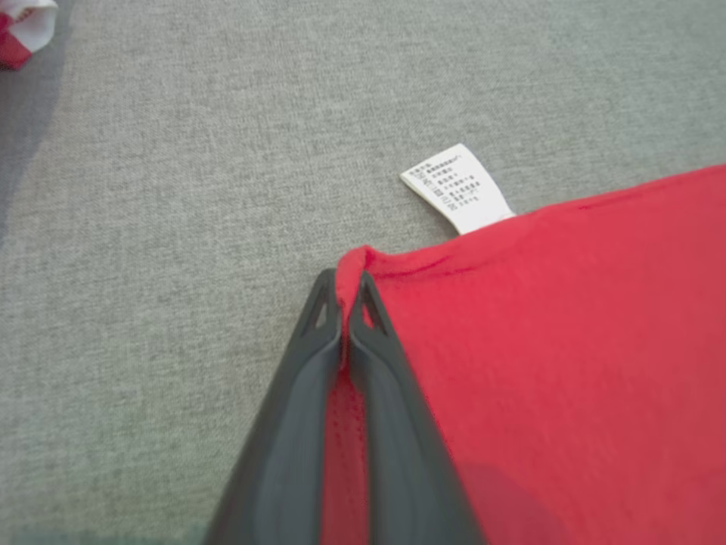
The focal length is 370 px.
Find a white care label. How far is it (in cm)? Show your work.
Pixel: (458, 189)
Edges: (431, 157), (481, 227)
Size in pixels = √((481 − 431)² + (227 − 157)²) = 86 px
Physical size ≈ 2.9 cm
Depth = focal length × physical size ÷ size in pixels = 370 × 2.9 ÷ 86 = 12.5 cm
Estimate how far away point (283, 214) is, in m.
0.117
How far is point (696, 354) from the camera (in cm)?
10.7
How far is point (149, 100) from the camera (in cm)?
13.0
